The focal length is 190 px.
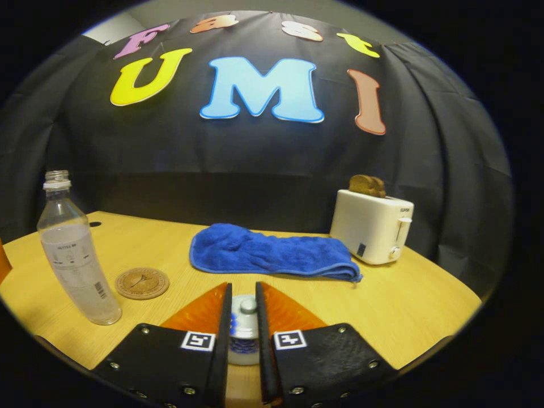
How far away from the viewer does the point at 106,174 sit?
1.413 feet

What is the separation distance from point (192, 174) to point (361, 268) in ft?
1.66

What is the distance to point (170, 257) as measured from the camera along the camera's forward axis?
28.9 centimetres

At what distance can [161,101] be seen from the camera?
0.42 meters

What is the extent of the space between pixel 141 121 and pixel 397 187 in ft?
3.09

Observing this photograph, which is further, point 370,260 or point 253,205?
point 253,205

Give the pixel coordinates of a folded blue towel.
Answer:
(269, 252)

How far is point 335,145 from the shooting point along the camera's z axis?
51.4cm

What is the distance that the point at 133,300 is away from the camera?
15.1 cm

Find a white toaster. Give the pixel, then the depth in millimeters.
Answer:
(374, 226), 331 millimeters

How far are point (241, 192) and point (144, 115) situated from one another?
1.461ft

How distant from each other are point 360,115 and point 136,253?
31.36 inches

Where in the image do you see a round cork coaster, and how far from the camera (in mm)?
(142, 283), 186 mm

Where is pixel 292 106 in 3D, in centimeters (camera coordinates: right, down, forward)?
(7.5, -33.4, 47.8)

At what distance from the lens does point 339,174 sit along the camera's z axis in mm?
531

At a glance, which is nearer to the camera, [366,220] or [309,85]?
[366,220]

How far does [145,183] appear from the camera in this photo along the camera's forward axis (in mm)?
464

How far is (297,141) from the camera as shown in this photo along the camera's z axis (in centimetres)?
49.5

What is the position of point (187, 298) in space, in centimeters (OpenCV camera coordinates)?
(-10.5, 14.1, 18.8)

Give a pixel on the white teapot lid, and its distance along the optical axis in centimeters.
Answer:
(247,309), 10.9 centimeters

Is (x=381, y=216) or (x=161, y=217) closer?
(x=381, y=216)

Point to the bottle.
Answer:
(76, 260)
